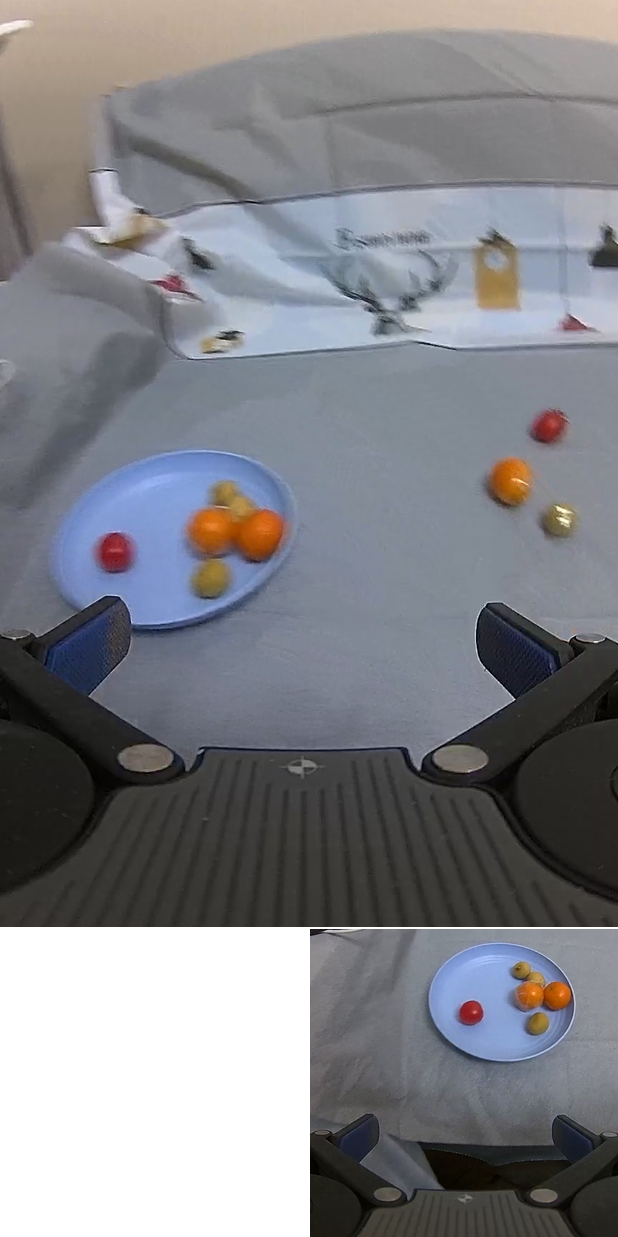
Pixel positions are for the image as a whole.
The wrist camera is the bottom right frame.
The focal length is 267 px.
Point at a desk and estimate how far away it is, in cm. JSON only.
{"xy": [331, 1014], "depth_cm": 24.2}
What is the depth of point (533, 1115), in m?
0.298
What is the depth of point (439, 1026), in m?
0.324
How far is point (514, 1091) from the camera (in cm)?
31.0
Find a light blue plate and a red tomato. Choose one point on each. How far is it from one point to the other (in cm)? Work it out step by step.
Light blue plate: at (453, 1035), depth ≈ 33.0 cm
Red tomato: at (471, 1012), depth ≈ 33.0 cm
Offset in the image plane ≈ 3.7 cm
Depth offset = 33.0 − 33.0 = 0.0 cm
Straight-line distance = √(offset in the image plane² + depth offset²) = √(3.7² + 0.0²) = 3.7 cm
